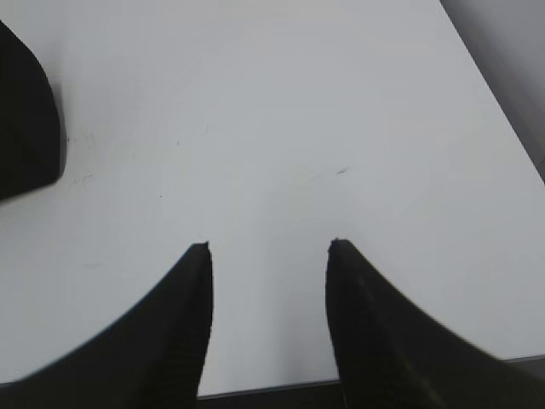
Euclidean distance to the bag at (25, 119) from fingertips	13.0 in
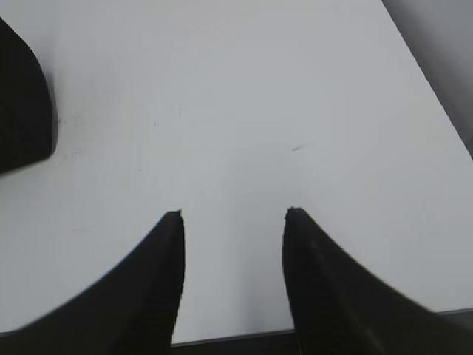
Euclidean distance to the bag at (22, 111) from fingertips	12.8 in
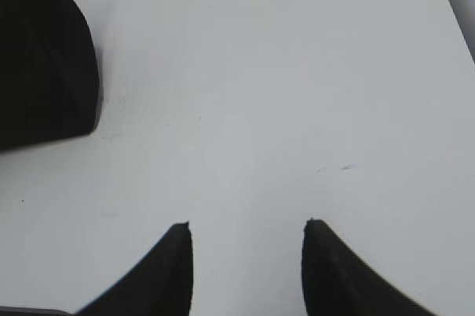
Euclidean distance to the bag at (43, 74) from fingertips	12.2 in
